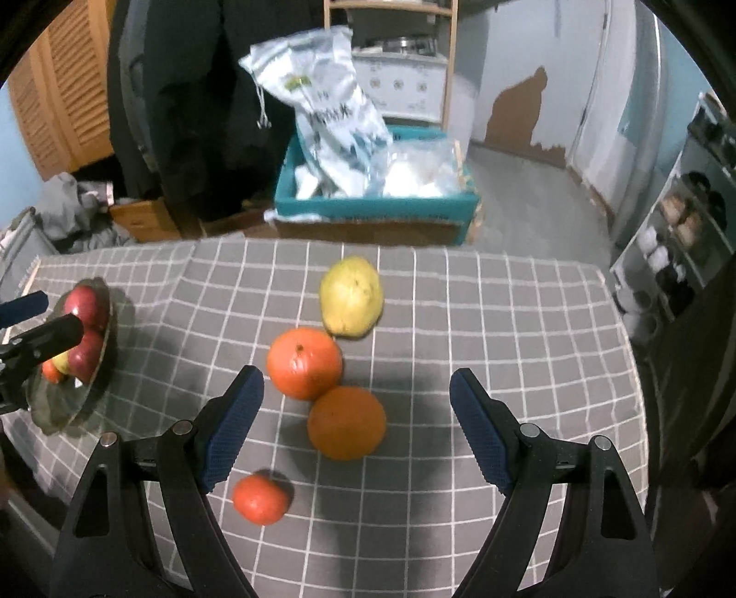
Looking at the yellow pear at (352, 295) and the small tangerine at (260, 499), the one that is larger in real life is the yellow pear.
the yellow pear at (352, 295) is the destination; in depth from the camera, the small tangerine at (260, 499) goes farther
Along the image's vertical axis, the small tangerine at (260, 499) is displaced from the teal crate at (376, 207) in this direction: down.
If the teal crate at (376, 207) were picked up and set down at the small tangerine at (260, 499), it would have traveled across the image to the left.
